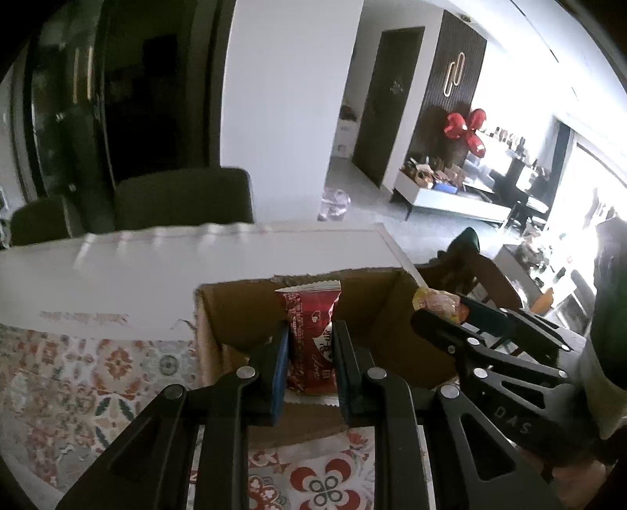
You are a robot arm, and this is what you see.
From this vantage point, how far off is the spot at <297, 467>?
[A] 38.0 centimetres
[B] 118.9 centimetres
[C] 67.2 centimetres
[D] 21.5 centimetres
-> D
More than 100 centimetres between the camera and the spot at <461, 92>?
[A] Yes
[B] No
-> A
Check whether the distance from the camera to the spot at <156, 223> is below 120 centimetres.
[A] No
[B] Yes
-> B
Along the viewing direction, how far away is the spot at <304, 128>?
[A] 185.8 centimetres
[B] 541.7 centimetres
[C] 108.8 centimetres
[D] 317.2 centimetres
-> C
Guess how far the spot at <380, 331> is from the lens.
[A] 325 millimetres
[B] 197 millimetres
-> A
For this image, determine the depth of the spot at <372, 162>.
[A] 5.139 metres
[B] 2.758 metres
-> B
